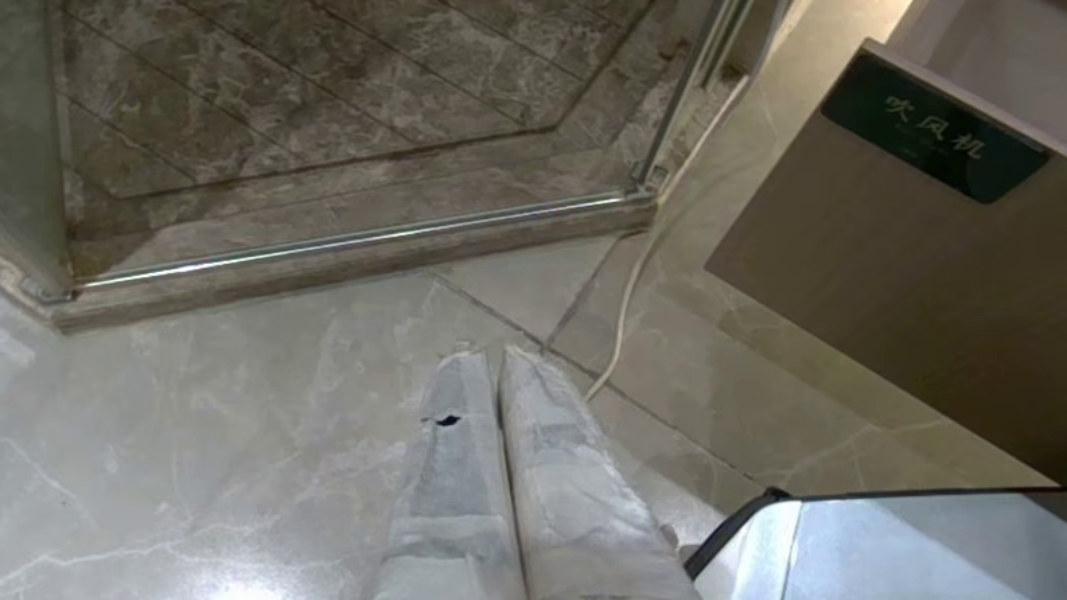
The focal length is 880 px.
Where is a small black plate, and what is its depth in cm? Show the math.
Pixel: (933, 145)
Edge pixels: (840, 78), (1023, 182)
Size in pixels = sqrt((1023 - 840)^2 + (182 - 78)^2) = 210 px
True size: about 9.6 cm
Distance from the camera = focal length * true size / size in pixels = 880 * 9.6 / 210 = 40.2 cm
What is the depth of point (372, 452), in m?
0.78
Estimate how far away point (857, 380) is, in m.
0.79
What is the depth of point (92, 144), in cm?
85.5
